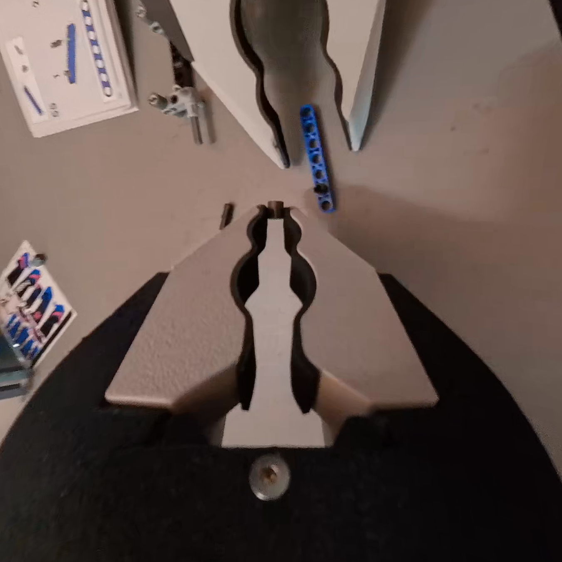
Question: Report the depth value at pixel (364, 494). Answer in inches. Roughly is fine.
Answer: Somewhere near 2 inches.

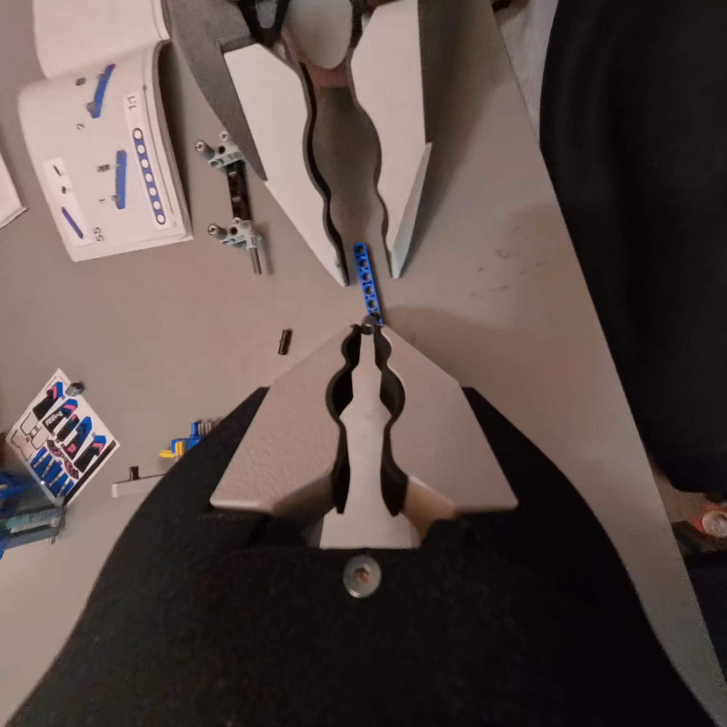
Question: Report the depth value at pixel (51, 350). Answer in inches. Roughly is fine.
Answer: Somewhere near 9 inches.

